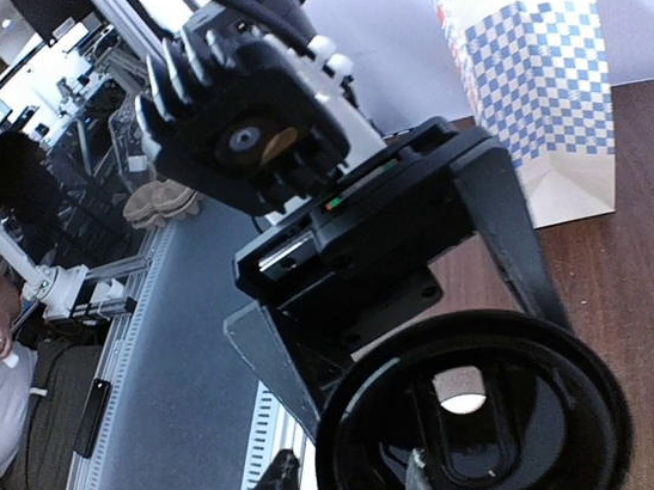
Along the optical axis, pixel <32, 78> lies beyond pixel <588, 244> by two hundred thirty-six centimetres.
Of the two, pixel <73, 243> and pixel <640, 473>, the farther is pixel <73, 243>.
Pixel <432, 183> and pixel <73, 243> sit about three hundred seven centimetres from each other.
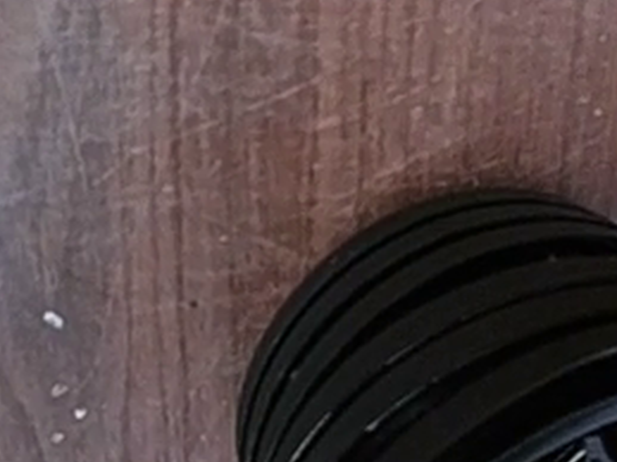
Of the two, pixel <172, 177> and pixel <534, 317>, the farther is pixel <172, 177>.
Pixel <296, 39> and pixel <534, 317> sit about six centimetres from each other.
